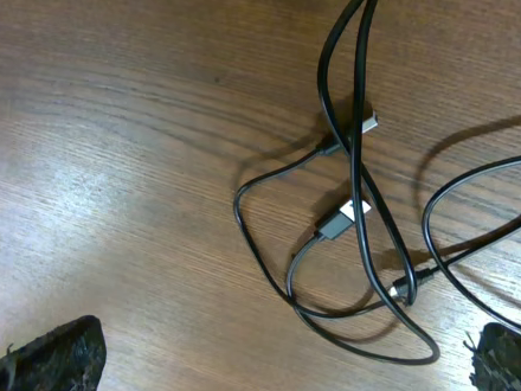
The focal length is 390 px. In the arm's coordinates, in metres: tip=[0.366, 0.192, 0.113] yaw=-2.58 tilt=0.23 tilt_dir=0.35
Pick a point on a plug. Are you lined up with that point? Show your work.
Plug: at (338, 222)
Spot straight below the gripper: (346, 181)
Error right in the image ≈ -0.003 m
Error up in the image ≈ -0.022 m
Image right, in the arm's axes = (cos(yaw), sin(yaw)) = (cos(-2.58), sin(-2.58)) = (-0.846, -0.533)
Image up, in the arm's axes = (-sin(yaw), cos(yaw)) = (0.533, -0.846)
Move = error right × image right + error up × image up = -0.003 × (-0.846, -0.533) + (-0.022) × (0.533, -0.846) = (-0.009, 0.020) m
Goal = tip + move = (0.366, 0.192) + (-0.009, 0.020) = (0.357, 0.212) m
Distance to move = √((-0.009)² + 0.020²) = 0.022 m
Lined up (within 0.02 m)? 0.022 ≥ 0.02, so no
